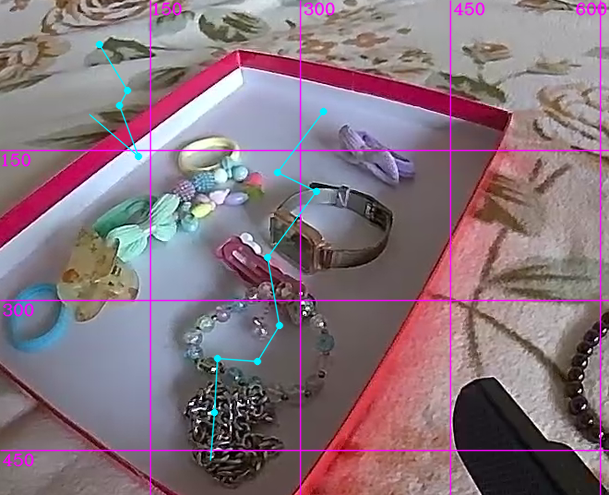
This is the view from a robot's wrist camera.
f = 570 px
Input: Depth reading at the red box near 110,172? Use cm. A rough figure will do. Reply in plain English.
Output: 34 cm or so.
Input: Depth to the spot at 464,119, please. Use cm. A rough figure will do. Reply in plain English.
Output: Maybe 36 cm.
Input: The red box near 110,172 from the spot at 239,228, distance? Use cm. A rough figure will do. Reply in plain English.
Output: 10 cm or so.
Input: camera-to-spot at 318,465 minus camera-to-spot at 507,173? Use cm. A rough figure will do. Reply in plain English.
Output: Depth difference is -15 cm.
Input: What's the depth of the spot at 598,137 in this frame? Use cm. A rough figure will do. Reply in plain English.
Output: It's about 34 cm away.
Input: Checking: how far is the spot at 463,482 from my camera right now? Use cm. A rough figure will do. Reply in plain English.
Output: About 19 cm from the camera.
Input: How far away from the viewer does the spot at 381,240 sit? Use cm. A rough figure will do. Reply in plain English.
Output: I'd estimate 28 cm.
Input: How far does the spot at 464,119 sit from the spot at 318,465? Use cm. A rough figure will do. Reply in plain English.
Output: Best guess: 25 cm.
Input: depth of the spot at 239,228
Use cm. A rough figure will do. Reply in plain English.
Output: 31 cm or so.
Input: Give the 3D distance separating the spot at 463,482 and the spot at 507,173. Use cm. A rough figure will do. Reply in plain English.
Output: About 20 cm, straight-line.
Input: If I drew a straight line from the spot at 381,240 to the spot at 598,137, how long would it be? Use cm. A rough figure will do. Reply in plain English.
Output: My estimate is 18 cm.
